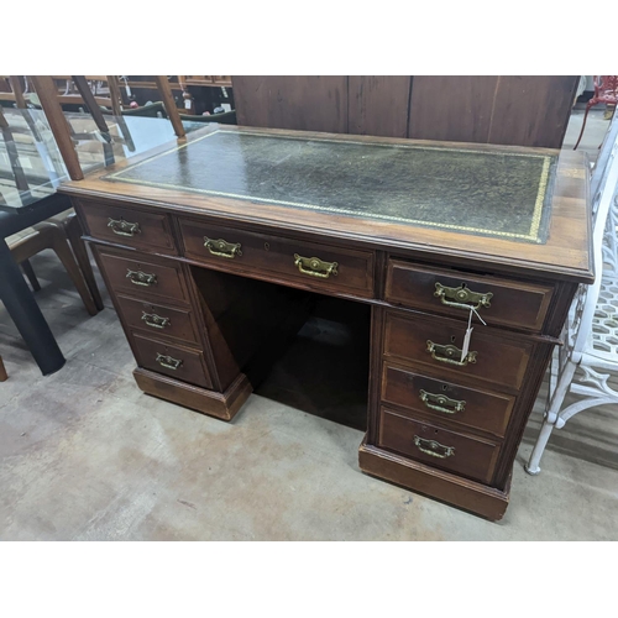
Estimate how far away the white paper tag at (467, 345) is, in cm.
96.7
